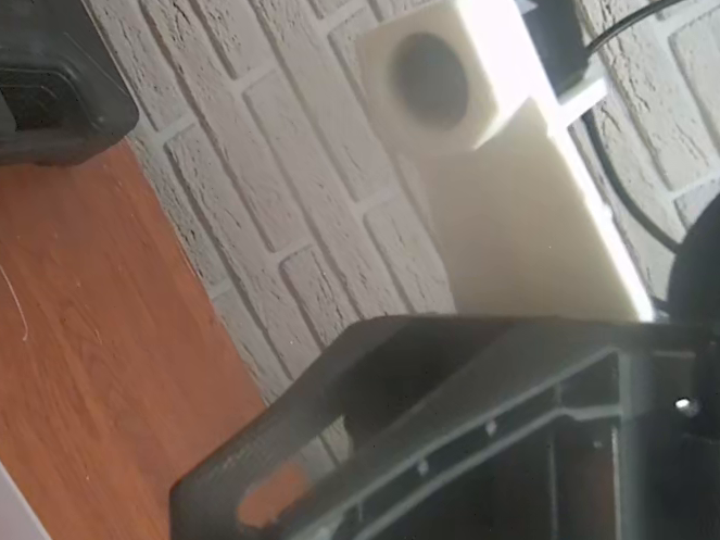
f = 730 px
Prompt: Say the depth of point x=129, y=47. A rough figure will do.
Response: 67 cm

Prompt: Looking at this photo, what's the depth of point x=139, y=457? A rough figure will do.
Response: 46 cm

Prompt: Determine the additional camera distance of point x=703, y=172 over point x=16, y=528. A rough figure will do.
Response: 36 cm

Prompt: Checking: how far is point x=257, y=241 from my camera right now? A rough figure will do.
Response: 70 cm

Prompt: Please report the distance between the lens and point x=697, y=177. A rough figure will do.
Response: 63 cm

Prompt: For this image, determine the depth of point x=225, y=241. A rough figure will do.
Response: 70 cm

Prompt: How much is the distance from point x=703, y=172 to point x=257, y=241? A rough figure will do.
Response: 38 cm

